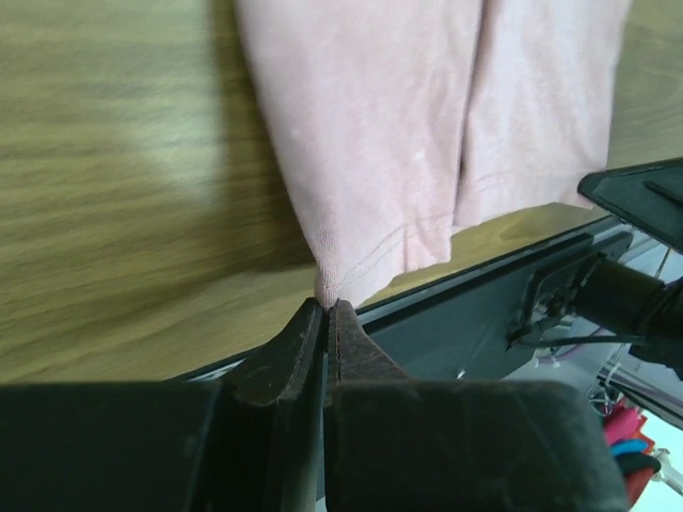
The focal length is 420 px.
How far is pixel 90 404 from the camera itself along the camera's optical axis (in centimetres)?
3.3

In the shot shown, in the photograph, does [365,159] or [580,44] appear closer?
[365,159]

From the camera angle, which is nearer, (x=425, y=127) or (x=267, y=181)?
(x=267, y=181)

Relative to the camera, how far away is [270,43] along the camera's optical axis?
0.126m

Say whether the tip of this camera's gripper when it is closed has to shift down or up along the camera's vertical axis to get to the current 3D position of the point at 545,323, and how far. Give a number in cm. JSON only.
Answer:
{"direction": "down", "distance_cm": 3.8}

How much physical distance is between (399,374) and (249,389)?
2.9cm

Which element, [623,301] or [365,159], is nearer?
[365,159]

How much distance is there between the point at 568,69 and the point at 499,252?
12.1 cm

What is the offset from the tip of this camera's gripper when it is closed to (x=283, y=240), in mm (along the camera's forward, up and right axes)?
(22, 25, -19)

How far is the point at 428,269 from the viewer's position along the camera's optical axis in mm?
247

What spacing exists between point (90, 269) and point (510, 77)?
20.3cm

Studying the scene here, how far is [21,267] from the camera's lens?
117 millimetres

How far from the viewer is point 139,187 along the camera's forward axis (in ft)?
0.419

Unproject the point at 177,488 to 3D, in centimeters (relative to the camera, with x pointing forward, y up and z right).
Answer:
(3.1, -1.7, -1.2)

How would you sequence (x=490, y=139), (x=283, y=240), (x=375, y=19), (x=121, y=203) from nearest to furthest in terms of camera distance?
(x=121, y=203)
(x=375, y=19)
(x=283, y=240)
(x=490, y=139)

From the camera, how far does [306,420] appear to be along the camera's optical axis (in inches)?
3.47

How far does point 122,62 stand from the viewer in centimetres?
11.1

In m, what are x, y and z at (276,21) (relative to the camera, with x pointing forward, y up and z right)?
(0.126, 0.073, -0.021)

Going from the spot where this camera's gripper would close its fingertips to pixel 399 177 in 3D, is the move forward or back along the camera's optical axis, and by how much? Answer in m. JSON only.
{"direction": "forward", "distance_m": 0.037}

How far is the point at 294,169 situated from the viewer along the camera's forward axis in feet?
0.486

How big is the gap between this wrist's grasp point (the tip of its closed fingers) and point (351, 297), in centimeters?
2.3

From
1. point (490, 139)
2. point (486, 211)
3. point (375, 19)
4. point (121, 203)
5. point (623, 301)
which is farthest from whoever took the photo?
point (623, 301)

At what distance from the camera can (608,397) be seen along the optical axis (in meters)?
0.750

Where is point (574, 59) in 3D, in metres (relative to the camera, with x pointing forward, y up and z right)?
(0.236, 0.116, 0.131)

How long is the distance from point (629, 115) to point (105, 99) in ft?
1.253

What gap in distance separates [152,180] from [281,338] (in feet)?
0.223

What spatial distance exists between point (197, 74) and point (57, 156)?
46mm
